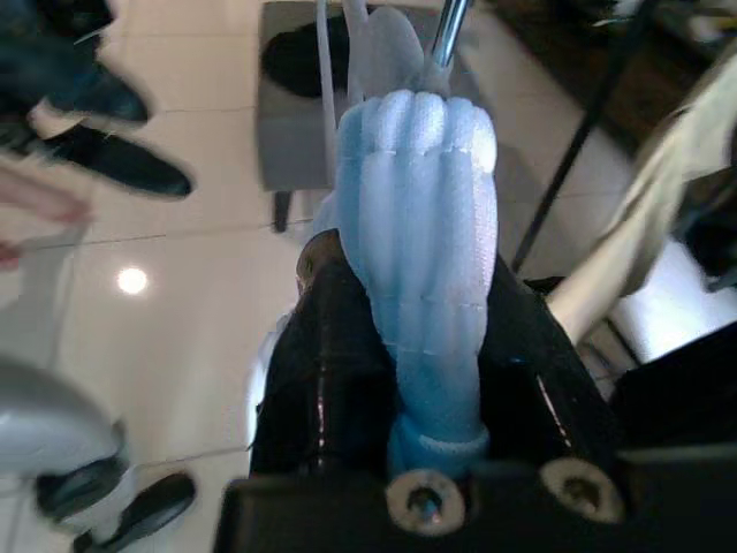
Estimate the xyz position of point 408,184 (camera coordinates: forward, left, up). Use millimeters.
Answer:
(61, -5, 11)

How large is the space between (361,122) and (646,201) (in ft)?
1.704

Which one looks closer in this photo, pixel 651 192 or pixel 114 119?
pixel 114 119

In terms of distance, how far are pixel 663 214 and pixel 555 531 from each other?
0.551 metres

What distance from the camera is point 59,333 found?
908 mm

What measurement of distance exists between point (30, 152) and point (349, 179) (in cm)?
23.6

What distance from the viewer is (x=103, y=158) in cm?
24.7

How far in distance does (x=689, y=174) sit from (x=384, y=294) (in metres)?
0.554

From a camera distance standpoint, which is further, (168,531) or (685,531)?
(168,531)

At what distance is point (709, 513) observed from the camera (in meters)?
0.053

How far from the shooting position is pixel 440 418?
0.059m

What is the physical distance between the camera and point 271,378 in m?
0.062

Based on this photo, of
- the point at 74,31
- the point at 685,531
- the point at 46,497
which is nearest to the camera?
the point at 685,531

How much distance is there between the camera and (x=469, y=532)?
54 millimetres

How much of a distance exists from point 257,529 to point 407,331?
3.0 cm

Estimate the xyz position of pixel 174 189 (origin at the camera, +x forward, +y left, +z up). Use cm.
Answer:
(26.7, 11.4, 4.7)

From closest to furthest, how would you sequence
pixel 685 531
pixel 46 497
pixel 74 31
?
pixel 685 531 → pixel 74 31 → pixel 46 497

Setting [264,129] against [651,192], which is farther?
[264,129]

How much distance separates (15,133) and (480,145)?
24.7cm

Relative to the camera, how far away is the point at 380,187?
0.203 ft

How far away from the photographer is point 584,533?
5.4 centimetres

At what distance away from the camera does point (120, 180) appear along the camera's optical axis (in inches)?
9.95

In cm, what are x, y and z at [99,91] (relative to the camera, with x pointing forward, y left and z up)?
(21.6, 12.8, 8.5)
